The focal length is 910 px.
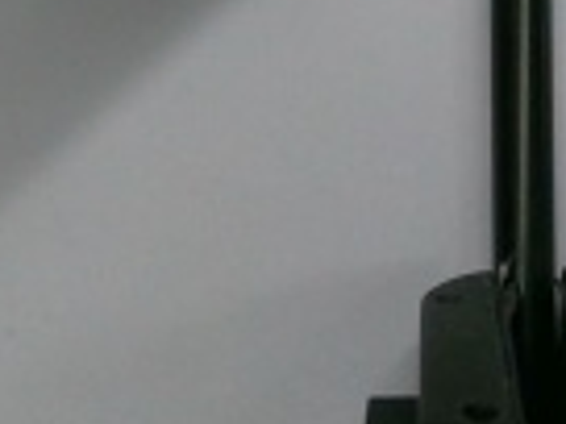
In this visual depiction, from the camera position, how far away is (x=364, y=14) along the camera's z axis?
0.12m

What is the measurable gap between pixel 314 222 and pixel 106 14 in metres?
0.04

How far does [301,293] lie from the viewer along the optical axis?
0.11m

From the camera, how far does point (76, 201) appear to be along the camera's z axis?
0.12 meters

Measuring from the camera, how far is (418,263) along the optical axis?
4.36 inches

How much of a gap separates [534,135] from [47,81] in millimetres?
63

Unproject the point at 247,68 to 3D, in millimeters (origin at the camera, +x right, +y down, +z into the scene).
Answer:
(-4, -18, 119)

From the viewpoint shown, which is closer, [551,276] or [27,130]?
[551,276]

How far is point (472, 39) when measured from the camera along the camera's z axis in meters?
0.11

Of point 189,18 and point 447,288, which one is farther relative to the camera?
point 189,18

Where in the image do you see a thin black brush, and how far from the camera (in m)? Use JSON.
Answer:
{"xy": [518, 51], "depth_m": 0.111}

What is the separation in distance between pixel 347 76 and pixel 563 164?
29 mm

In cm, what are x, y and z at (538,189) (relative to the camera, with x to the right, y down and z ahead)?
(3.1, -0.3, 10.8)

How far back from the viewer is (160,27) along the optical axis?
122mm

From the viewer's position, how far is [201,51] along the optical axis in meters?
0.12

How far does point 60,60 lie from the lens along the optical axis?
12.5 centimetres

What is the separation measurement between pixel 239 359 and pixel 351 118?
0.109 feet
